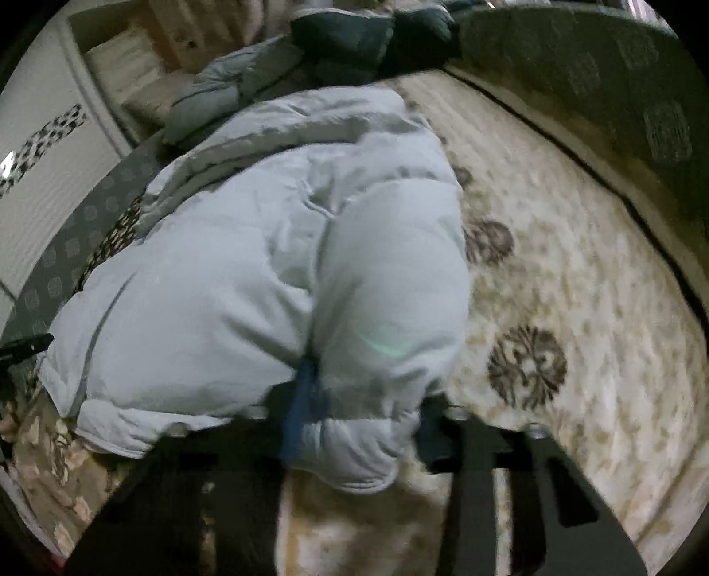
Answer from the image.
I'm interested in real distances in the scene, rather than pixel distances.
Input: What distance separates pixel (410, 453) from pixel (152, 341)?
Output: About 13.8 centimeters, straight-line.
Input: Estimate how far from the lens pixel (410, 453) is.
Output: It's roughly 10.7 centimeters from the lens.
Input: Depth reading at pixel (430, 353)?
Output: Pixel (430, 353) sits about 9.2 centimeters away.
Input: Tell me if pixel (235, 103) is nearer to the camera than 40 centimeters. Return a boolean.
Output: False
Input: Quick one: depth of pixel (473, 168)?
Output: Looks like 24.2 centimeters.
